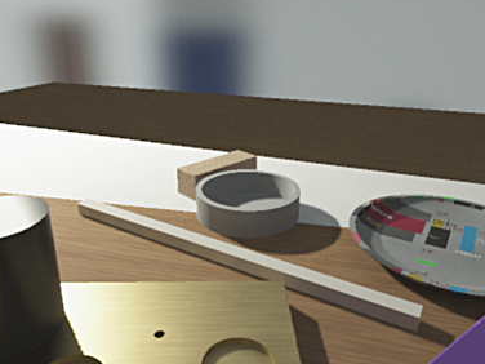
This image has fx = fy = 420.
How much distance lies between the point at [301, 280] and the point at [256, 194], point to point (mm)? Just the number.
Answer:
133
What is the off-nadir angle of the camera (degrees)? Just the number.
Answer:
68
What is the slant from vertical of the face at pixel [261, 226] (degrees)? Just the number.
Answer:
1
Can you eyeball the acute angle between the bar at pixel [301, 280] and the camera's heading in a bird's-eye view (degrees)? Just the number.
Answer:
59
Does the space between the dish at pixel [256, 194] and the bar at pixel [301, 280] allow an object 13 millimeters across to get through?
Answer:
yes
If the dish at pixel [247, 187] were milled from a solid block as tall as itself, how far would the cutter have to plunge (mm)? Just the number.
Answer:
19
